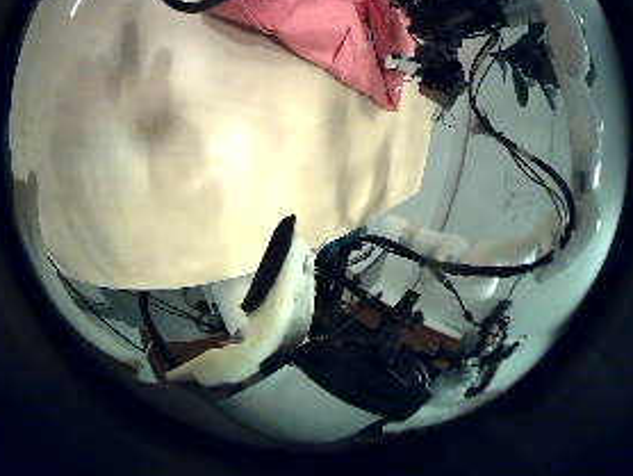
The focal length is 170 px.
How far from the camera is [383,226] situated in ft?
1.78

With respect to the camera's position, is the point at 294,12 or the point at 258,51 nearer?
the point at 294,12

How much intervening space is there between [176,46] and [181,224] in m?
0.19

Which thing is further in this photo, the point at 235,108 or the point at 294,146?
the point at 294,146

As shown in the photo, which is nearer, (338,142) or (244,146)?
(244,146)

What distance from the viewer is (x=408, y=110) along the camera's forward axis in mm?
367

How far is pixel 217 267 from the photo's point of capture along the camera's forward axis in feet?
0.83

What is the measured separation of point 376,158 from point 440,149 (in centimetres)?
95.2

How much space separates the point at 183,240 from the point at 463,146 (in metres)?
1.36

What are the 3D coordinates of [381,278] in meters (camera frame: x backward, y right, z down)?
(-1.771, 0.607, 0.442)

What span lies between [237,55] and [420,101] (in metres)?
0.60

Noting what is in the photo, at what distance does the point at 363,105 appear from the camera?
0.802 feet

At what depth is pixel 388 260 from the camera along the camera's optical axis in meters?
1.62

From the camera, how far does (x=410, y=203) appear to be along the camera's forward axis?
125.2cm

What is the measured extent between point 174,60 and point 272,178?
0.18 m

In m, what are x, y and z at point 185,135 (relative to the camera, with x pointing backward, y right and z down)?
(-0.125, -0.133, -0.082)

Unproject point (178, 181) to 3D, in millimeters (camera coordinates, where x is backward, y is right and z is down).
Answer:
(-150, -146, -41)

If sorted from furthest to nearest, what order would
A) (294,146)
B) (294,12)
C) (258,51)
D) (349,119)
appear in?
(349,119) > (294,146) > (258,51) > (294,12)

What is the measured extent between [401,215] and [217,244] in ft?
4.54

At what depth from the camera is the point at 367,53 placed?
155mm

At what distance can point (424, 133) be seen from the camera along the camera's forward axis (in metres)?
0.53

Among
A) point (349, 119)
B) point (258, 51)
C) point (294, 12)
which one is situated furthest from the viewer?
point (349, 119)

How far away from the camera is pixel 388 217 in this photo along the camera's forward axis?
21.61 inches
